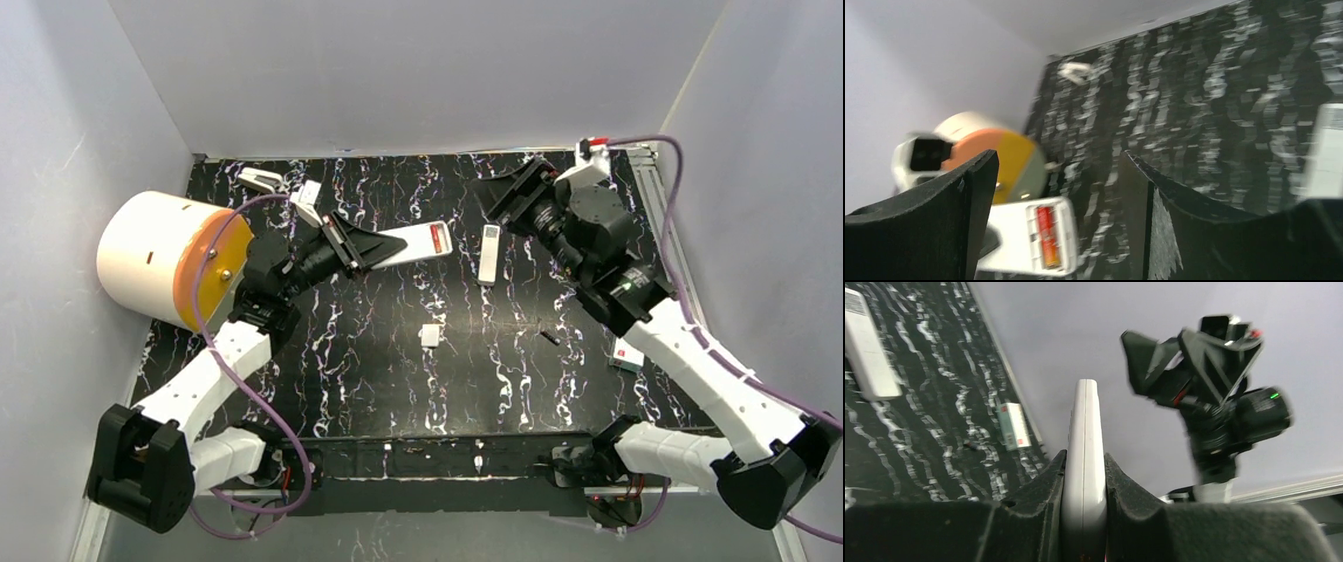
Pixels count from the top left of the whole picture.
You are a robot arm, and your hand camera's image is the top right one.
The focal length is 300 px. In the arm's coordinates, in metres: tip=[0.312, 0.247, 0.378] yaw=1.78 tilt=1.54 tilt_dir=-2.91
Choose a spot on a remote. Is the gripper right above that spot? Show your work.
Remote: at (1030, 236)
Going straight down, the gripper lands at: (1278, 267)
Offset right in the picture ≈ -0.091 m
Offset up in the picture ≈ -0.006 m, after correcting for the viewing angle (in raw pixels, the point is above the landing spot)
Picture right, in the arm's axes = (cos(yaw), sin(yaw)) = (cos(1.78), sin(1.78)) = (-0.208, 0.978)
Picture up, in the arm's axes = (-sin(yaw), cos(yaw)) = (-0.978, -0.208)
Move = offset right * picture right + offset up * picture up = -0.091 * (-0.208, 0.978) + (-0.006) * (-0.978, -0.208) = (0.025, -0.088) m
Goal = tip + move = (0.312, 0.247) + (0.025, -0.088) = (0.337, 0.159) m
Length of the move = sqrt(0.025^2 + (-0.088)^2) = 0.091 m
Lined up (within 0.02 m)? 0.091 >= 0.02, so no
